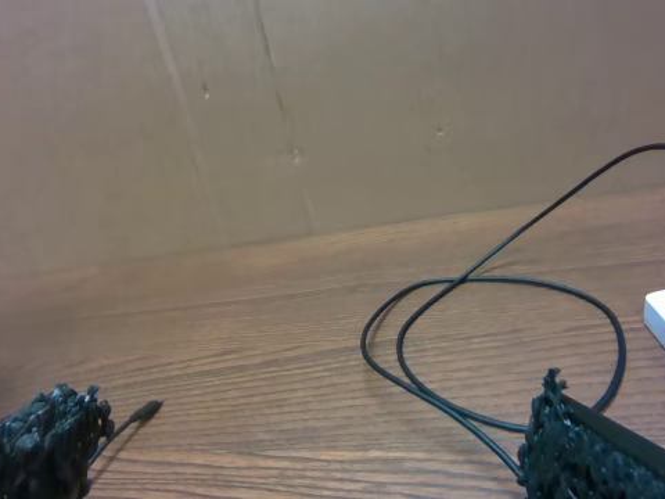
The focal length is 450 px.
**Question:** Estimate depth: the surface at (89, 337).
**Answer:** 53.0 centimetres.

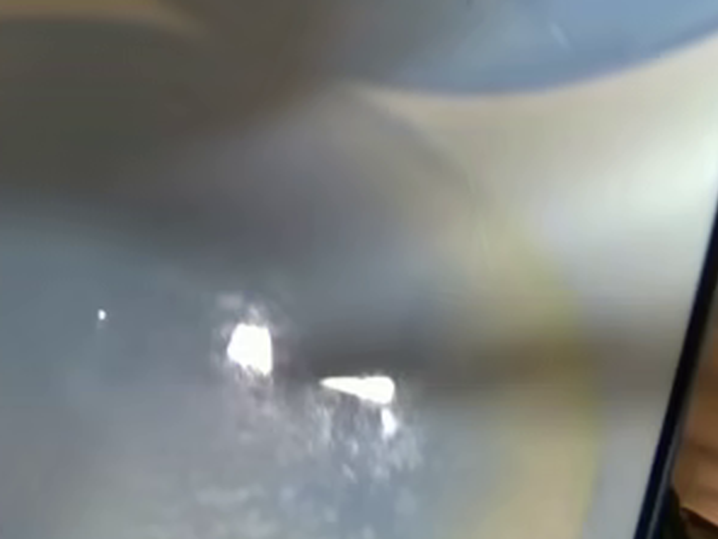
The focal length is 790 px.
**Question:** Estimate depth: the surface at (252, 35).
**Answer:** 6.4 centimetres.

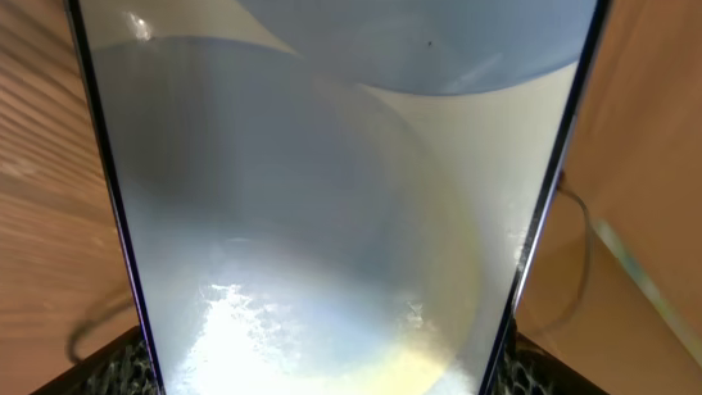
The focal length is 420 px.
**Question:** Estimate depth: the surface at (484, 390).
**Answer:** 9.4 centimetres.

